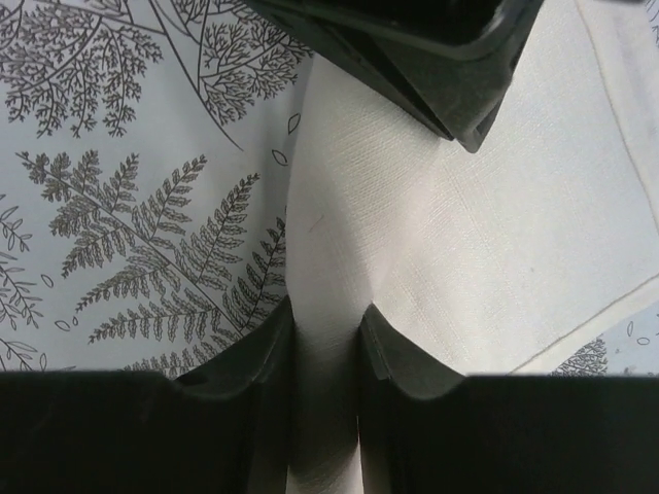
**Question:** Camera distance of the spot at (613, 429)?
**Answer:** 31 mm.

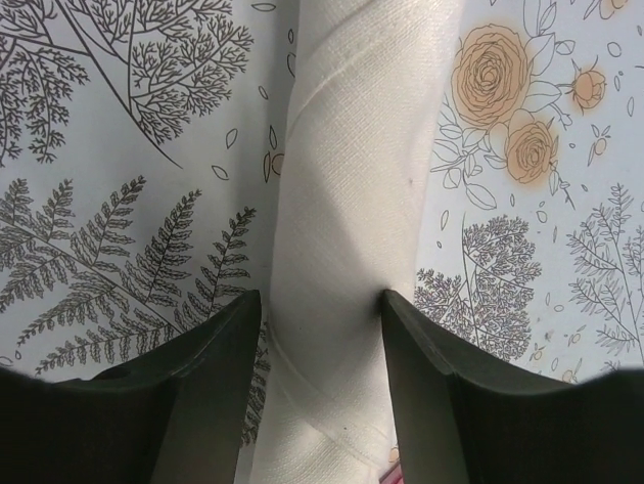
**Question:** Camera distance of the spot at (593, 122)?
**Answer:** 187 mm.

